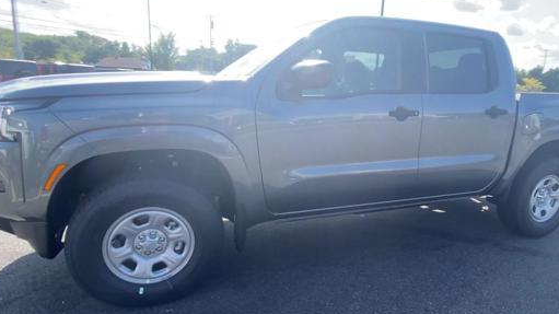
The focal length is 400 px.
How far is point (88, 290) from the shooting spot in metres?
2.62

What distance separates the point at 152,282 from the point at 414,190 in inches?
86.0

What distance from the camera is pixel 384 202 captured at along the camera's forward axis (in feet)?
10.9

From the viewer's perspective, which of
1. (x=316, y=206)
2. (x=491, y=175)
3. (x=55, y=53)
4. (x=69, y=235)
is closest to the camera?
(x=69, y=235)

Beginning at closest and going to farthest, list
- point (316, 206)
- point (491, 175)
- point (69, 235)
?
1. point (69, 235)
2. point (316, 206)
3. point (491, 175)

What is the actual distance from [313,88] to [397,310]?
1.62 m

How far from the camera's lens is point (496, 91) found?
360 centimetres

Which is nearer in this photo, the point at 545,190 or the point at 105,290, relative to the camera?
the point at 105,290

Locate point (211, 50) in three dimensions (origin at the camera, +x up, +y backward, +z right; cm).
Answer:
(1422, -5455, -904)

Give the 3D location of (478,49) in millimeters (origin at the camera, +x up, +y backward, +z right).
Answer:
(1018, -3740, 1892)

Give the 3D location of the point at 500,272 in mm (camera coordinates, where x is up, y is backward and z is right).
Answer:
(-962, -3226, 1834)

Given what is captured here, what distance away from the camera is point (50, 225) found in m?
2.63

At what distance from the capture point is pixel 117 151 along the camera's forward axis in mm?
2521

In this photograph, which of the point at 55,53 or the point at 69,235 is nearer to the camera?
the point at 69,235

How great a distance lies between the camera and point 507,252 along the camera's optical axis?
365 cm

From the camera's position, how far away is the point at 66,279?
3.08 metres

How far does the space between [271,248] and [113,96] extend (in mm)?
1954

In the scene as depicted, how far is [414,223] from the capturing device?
4346 mm

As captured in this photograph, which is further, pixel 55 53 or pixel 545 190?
pixel 55 53

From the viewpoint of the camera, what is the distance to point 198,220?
274cm

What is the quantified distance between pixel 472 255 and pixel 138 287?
2826mm

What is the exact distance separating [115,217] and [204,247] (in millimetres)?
608

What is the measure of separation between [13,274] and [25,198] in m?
1.05
